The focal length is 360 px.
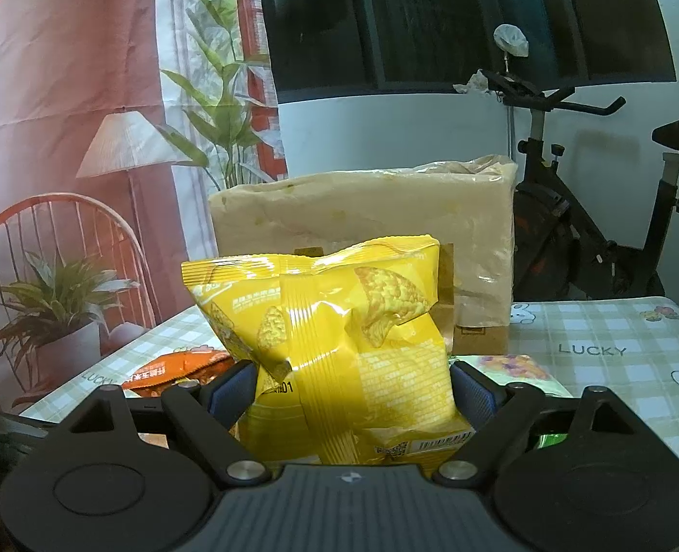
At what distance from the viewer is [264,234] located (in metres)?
0.337

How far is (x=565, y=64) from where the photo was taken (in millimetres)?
1274

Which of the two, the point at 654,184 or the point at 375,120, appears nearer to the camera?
the point at 654,184

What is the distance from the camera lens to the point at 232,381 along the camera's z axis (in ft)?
0.344

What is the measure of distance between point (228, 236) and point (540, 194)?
1246 millimetres

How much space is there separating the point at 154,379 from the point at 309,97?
1260 mm

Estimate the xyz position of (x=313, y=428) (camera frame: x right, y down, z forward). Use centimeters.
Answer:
(-0.9, 5.0, 11.2)

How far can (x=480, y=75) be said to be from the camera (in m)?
1.496

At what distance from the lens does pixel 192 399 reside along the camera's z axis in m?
0.084

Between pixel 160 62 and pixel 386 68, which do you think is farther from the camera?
pixel 386 68

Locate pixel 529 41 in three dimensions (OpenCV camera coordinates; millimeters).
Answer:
(985, -1237, 1405)

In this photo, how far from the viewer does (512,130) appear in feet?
5.133

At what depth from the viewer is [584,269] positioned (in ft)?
3.626

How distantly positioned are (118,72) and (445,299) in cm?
73.7

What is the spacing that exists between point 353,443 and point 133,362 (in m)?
0.533

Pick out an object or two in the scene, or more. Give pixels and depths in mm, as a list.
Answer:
- yellow chip bag (335, 345): 116 mm
- cardboard box (364, 229): 295 mm

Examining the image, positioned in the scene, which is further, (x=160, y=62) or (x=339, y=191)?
(x=160, y=62)

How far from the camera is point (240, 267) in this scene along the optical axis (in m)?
0.137
